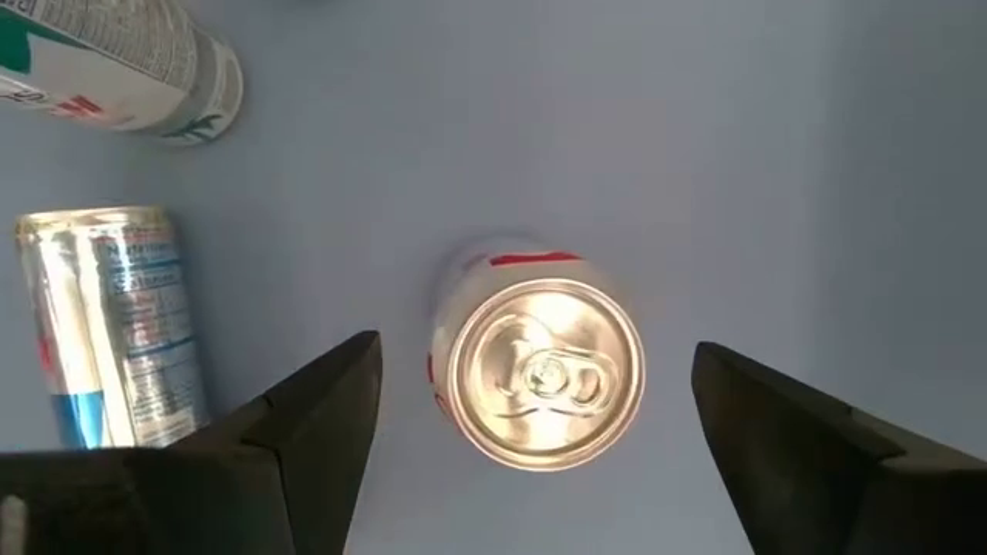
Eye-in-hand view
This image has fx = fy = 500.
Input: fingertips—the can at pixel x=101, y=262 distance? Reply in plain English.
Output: That's about 7.0 inches.
